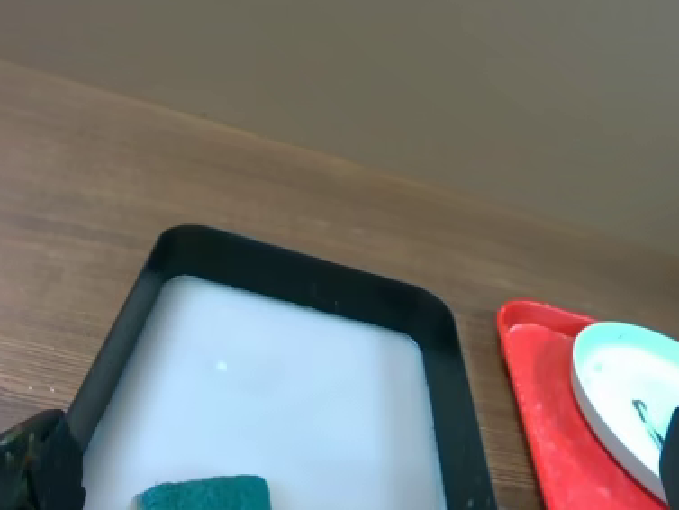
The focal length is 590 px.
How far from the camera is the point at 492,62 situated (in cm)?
56.4

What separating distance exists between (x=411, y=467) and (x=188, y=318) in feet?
0.496

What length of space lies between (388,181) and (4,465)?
54.5 centimetres

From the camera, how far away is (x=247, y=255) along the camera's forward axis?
373mm

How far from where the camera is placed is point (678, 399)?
43.7 cm

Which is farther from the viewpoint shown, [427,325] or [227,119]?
[227,119]

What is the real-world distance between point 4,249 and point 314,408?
205 mm

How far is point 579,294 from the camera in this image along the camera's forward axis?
0.537 meters

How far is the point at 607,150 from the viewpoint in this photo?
622 mm

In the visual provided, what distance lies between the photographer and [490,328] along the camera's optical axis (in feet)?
1.450

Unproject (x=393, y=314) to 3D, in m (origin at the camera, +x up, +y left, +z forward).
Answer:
(-0.039, -0.037, 0.390)

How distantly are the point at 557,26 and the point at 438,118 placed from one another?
0.471 ft

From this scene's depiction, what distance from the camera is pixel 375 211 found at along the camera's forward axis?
54.1cm

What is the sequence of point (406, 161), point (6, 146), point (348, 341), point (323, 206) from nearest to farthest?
point (348, 341)
point (6, 146)
point (323, 206)
point (406, 161)

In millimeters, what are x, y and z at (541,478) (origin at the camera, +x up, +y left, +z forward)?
(-126, -114, 328)

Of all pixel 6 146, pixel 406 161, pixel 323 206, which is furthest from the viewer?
pixel 406 161

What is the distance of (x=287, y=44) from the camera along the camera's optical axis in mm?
550

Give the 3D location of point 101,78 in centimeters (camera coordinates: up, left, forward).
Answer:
(16.8, 22.5, 56.3)

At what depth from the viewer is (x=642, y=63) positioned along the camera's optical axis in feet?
1.863

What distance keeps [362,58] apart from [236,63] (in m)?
0.121

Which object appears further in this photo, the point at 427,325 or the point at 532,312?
the point at 532,312

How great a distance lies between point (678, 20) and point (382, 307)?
432 millimetres

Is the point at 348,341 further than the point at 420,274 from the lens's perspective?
No
